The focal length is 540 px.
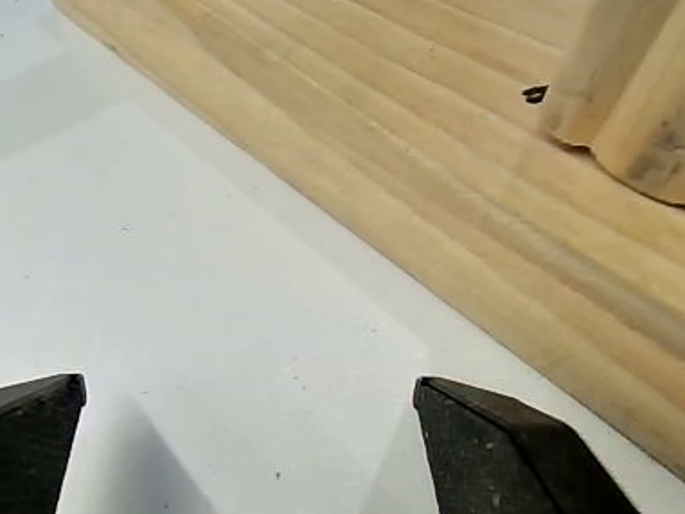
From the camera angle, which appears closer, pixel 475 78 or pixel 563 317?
pixel 563 317

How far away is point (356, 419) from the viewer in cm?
11.0

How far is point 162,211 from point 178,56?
0.05 m

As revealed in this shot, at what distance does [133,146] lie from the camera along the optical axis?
0.524 ft

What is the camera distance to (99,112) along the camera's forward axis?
0.552 ft

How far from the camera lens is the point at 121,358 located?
116 mm

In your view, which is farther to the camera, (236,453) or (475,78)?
(475,78)

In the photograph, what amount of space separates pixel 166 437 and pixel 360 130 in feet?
0.26

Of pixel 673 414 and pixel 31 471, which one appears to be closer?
pixel 31 471

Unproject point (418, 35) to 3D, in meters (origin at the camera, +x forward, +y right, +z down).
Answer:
(0.152, 0.018, -0.054)

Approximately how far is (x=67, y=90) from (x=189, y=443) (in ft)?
0.42

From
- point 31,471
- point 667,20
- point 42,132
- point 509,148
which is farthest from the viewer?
point 42,132

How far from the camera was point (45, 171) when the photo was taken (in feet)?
0.49

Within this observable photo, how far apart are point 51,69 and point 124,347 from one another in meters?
0.11

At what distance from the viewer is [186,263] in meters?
0.13

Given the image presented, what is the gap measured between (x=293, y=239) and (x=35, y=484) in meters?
0.09

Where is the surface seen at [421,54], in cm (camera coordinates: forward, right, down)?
(14.6, 1.8, -4.8)

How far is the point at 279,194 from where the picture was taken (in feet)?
0.50

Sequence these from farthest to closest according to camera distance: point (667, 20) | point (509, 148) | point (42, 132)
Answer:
point (42, 132)
point (509, 148)
point (667, 20)

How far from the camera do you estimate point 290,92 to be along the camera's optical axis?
142 mm

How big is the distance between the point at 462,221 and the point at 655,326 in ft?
0.13

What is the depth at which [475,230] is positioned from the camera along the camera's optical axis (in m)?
0.12

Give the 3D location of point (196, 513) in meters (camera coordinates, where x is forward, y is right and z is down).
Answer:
(0.096, -0.027, 0.049)
